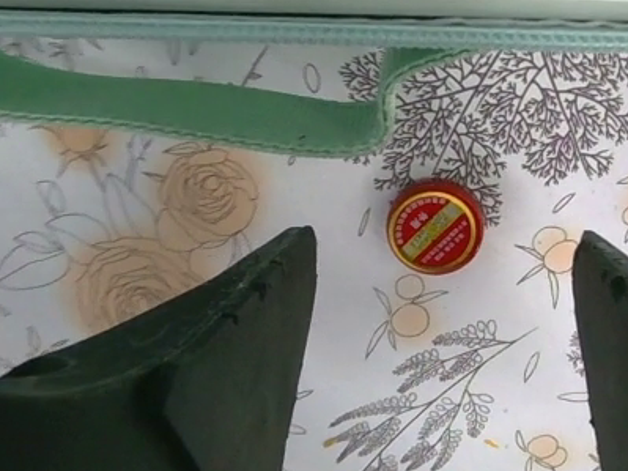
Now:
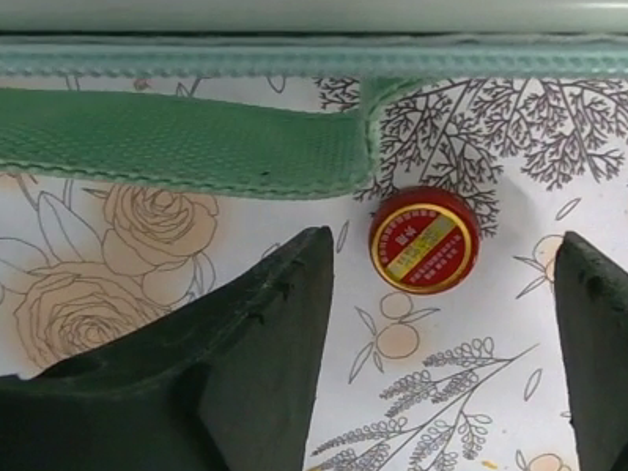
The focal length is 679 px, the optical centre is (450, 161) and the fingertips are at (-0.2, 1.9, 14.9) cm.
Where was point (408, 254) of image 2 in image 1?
[421, 237]
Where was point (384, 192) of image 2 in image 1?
[402, 183]
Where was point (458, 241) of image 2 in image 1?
[465, 227]
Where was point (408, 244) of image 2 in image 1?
[421, 228]
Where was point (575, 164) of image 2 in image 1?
[569, 162]
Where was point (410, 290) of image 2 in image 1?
[421, 270]
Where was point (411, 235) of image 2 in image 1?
[423, 220]
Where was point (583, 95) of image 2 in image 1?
[576, 101]
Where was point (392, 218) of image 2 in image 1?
[407, 203]
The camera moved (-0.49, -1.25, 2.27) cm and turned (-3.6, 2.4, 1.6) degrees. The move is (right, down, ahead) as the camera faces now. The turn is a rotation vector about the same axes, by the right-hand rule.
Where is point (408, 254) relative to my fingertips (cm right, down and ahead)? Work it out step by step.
Match in image 1: (421, 237)
Lens distortion: small
Without the rotation = (421, 237) rotated by (3.6, -2.4, -1.6) degrees = (394, 195)
Disparity in y = 195 - 254 = -59 px
Pixels from centre = 195 - 161 = 34 px
Depth = (focal length * move down - pixels from centre * move ahead) / disparity = (679 * (-1.25) - 34 * 2.27) / (-59) = (-848.75 - 77.18) / (-59) = -925.93 / (-59) = 15.7 cm
Right of the camera = (x - centre x) * depth / focal length = (408 - 450) * 15.7 / 679 = -1.0 cm
Down from the camera = (y - centre y) * depth / focal length = (254 - 161) * 15.7 / 679 = 2.2 cm
Offset = (right, down, depth) - fingertips = (-1.0, 2.2, 15.7) - (-0.2, 1.9, 14.9) = (-0.8, 0.3, 0.8) cm
Would closing now pinch that exact spot? yes
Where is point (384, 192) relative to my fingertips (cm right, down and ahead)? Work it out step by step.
Match in image 1: (402, 183)
Lens distortion: small
Without the rotation = (402, 183) rotated by (3.6, -2.4, -1.6) degrees = (373, 142)
Disparity in y = 142 - 192 = -50 px
Pixels from centre = 142 - 161 = -19 px
Depth = (focal length * move down - pixels from centre * move ahead) / disparity = (679 * (-1.25) - (-19) * 2.27) / (-50) = (-848.75 - (-43.13)) / (-50) = -805.62 / (-50) = 16.1 cm
Right of the camera = (x - centre x) * depth / focal length = (384 - 450) * 16.1 / 679 = -1.6 cm
Down from the camera = (y - centre y) * depth / focal length = (192 - 161) * 16.1 / 679 = 0.7 cm
Offset = (right, down, depth) - fingertips = (-1.6, 0.7, 16.1) - (-0.2, 1.9, 14.9) = (-1.4, -1.2, 1.2) cm
Would closing now pinch that exact spot? no
